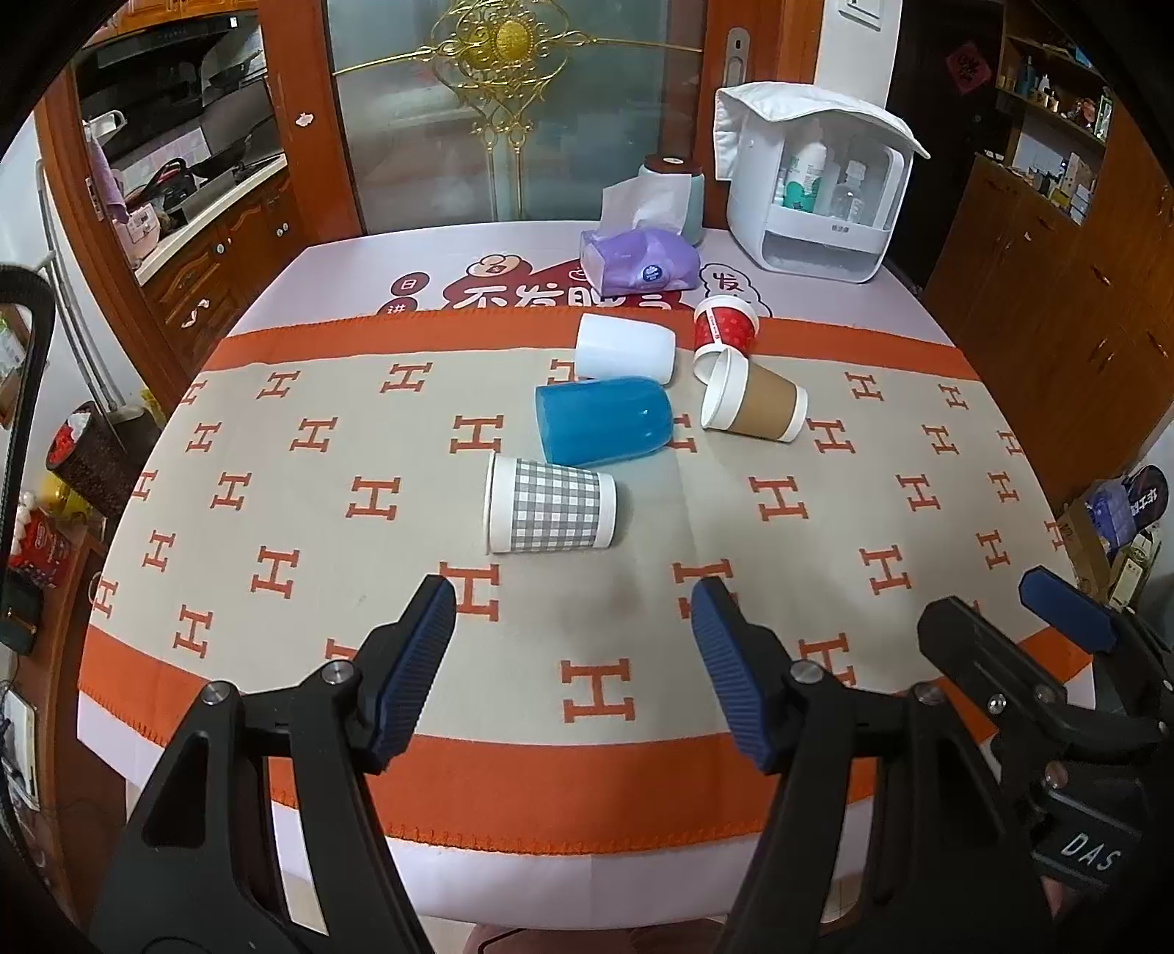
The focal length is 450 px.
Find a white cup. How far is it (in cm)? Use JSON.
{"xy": [624, 348], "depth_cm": 41.4}
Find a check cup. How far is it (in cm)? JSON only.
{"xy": [551, 503], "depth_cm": 30.0}
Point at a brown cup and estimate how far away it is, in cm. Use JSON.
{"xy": [756, 404], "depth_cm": 37.2}
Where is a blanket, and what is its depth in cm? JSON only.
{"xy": [308, 439], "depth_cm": 40.6}
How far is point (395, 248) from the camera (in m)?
0.664
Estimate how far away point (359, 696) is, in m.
0.073
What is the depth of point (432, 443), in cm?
40.5
